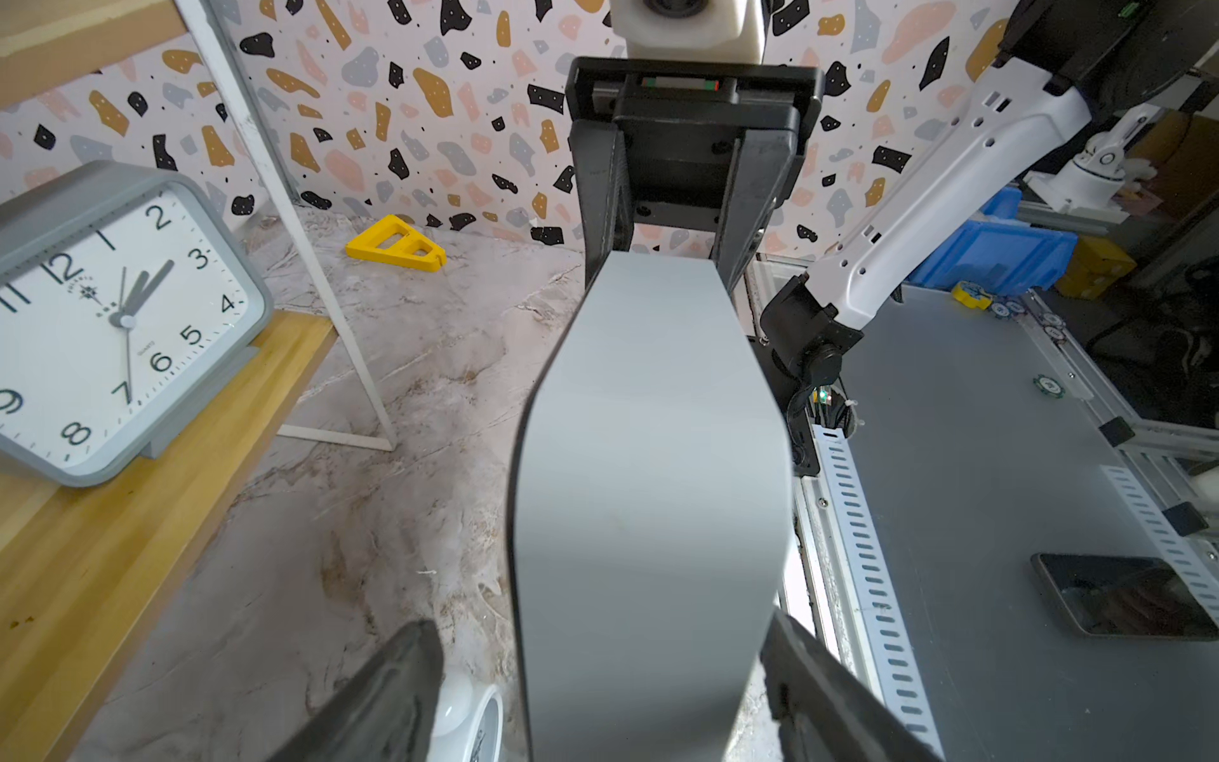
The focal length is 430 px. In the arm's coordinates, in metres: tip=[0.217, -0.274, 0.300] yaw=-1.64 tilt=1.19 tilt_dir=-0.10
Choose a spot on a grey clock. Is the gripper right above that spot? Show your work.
Grey clock: pixel (137, 305)
Where the gripper would land: (566, 746)
Gap right in the picture ≈ -0.240 m
Gap up in the picture ≈ 0.156 m
Picture right, in the arm's axes = (cos(yaw), sin(yaw)) = (cos(-1.64), sin(-1.64)) = (-0.069, -0.998)
Picture up, in the arm's axes = (-sin(yaw), cos(yaw)) = (0.998, -0.069)
Move = gap right × picture right + gap up × picture up = -0.240 × (-0.069, -0.998) + 0.156 × (0.998, -0.069) = (0.172, 0.229) m
Target = tip + move = (0.217, -0.274) + (0.172, 0.229) = (0.389, -0.045) m
Length of the move = √(0.172² + 0.229²) = 0.286 m
Lined up (within 0.02 m)? 0.286 ≥ 0.02, so no
